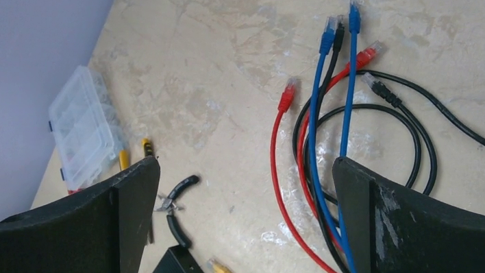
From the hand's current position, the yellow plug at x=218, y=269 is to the left.
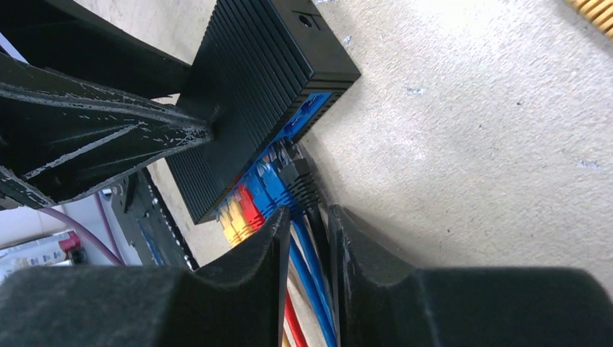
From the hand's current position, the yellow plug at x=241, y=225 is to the left.
